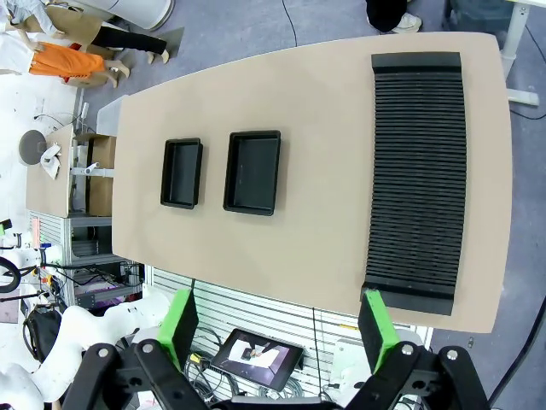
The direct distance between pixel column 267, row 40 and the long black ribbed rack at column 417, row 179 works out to 62.5 in.
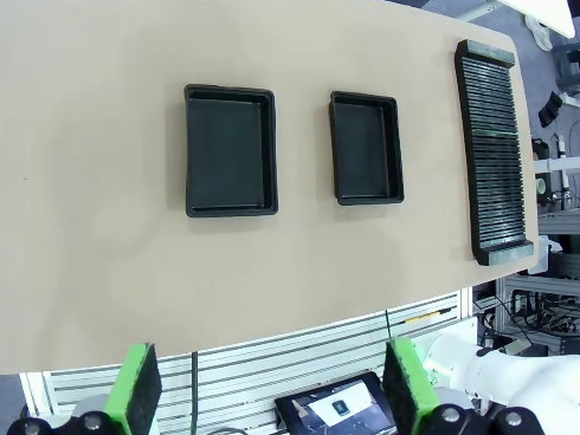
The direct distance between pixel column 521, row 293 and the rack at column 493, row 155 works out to 58.6 in.
